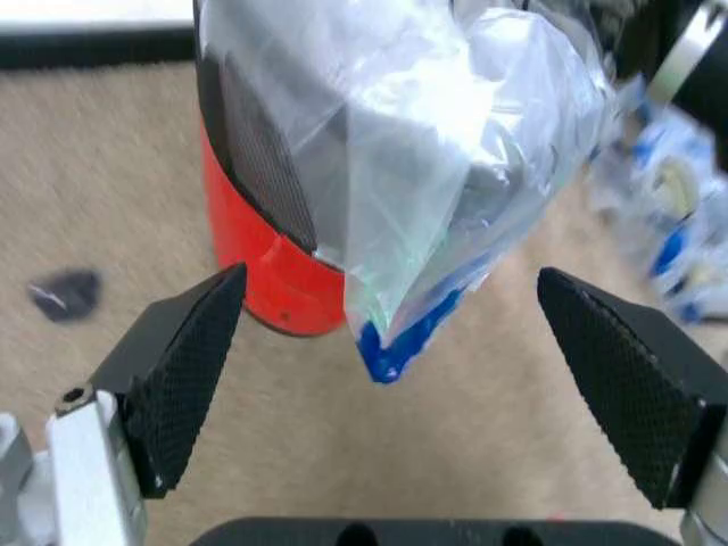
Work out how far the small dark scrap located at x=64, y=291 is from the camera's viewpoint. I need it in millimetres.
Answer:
Roughly 401mm.
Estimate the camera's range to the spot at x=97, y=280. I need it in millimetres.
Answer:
Roughly 418mm.
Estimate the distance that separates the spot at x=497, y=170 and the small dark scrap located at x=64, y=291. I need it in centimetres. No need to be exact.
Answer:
Roughly 46cm.
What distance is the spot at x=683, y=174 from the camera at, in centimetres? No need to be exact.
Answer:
Roughly 75cm.
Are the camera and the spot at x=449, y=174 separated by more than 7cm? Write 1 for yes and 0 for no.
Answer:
1
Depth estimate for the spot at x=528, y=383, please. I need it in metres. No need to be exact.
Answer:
Roughly 0.64m.
